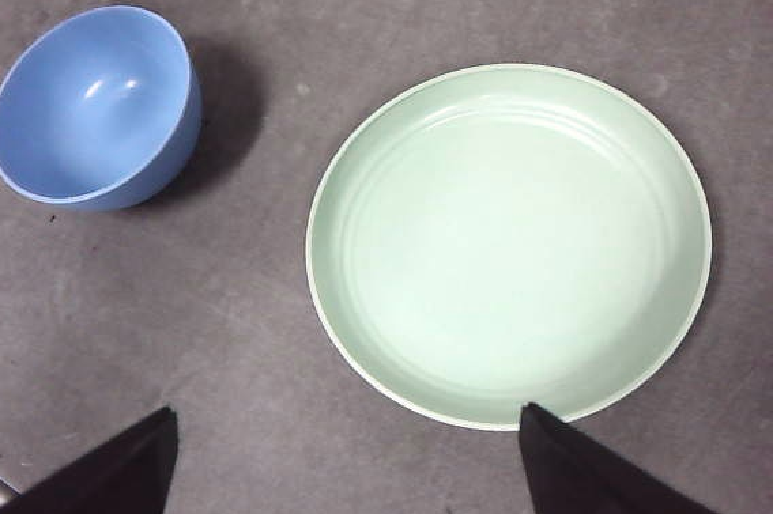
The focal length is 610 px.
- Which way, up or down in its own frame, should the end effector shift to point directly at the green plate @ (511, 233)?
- Move down.
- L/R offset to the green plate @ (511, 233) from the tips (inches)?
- From here, 3.5 inches right.
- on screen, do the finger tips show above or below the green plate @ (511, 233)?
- The finger tips appear below the green plate @ (511, 233) in the image.
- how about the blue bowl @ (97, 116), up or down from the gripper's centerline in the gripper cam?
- Camera frame says up.
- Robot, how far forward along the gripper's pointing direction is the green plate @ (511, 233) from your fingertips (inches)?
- Close to 8.6 inches.
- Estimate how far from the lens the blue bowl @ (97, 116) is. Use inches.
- Estimated at 16.6 inches.
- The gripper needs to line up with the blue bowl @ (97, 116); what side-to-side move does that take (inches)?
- Maybe 6.8 inches left.
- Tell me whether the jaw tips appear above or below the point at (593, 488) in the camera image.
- In the camera image, the jaw tips are above the point at (593, 488).
